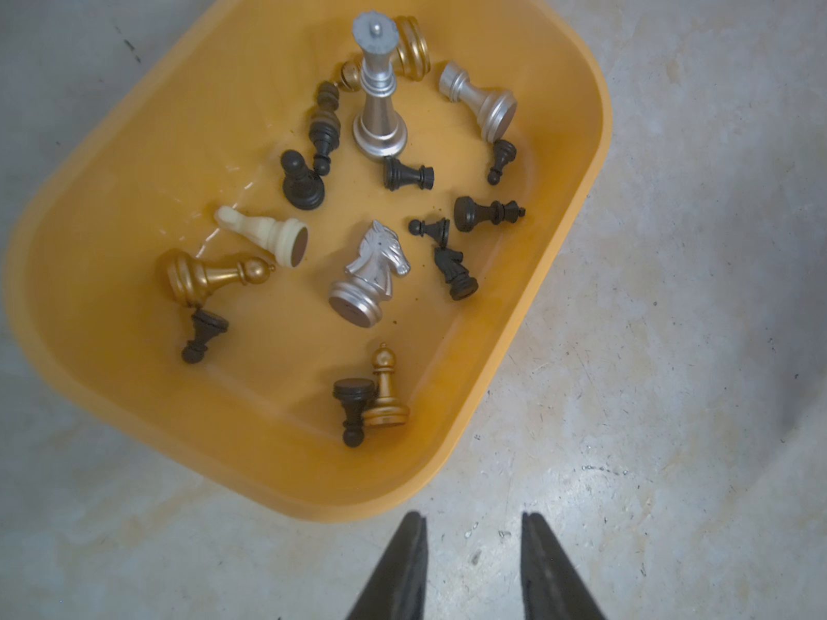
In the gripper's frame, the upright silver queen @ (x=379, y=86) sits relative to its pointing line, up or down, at 4.2 inches up.
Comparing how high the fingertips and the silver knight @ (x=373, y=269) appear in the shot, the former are lower.
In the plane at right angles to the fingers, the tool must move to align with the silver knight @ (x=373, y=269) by 1.8 inches to the left and 1.1 inches up.
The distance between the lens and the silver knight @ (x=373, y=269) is 7.2 inches.
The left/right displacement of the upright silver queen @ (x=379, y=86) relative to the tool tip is 1.5 inches to the left.
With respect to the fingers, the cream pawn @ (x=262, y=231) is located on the left.
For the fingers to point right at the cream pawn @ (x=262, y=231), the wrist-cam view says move up.
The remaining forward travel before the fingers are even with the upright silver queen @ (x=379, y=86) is 5.2 inches.
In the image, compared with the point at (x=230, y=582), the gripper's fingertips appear higher.
